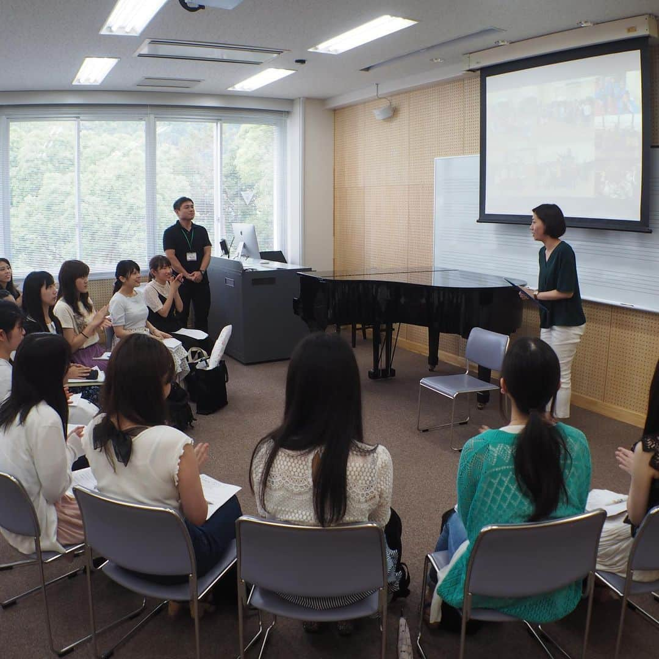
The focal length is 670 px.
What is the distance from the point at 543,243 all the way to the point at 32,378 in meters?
4.16

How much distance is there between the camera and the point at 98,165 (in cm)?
766

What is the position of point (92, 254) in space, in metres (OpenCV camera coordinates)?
(-2.77, -0.88, 7.78)

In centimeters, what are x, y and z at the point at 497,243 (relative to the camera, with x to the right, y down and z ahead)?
(149, -76, 591)

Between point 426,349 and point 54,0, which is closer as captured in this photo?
point 54,0

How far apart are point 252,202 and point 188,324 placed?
1.75 metres

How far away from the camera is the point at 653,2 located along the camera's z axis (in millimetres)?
4020

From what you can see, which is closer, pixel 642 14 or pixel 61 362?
pixel 61 362

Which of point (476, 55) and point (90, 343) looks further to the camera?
point (476, 55)

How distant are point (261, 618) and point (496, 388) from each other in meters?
2.52

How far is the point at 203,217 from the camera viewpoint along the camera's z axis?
8156 millimetres

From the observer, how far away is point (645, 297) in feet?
15.3

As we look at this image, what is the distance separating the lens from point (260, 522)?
1812 mm

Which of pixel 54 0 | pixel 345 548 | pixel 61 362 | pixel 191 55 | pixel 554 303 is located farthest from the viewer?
pixel 191 55

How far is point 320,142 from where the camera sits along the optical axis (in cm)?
827

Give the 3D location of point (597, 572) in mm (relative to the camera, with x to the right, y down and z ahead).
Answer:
(899, 815, 2236)

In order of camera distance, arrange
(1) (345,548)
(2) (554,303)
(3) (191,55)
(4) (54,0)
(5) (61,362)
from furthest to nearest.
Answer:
(3) (191,55)
(2) (554,303)
(4) (54,0)
(5) (61,362)
(1) (345,548)

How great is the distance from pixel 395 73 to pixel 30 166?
13.6 feet

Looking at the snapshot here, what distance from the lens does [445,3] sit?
4090 mm

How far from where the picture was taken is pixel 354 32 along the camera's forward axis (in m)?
4.92

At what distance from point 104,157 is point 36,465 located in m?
6.08

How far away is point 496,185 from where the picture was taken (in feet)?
18.8

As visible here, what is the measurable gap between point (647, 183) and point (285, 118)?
4985mm
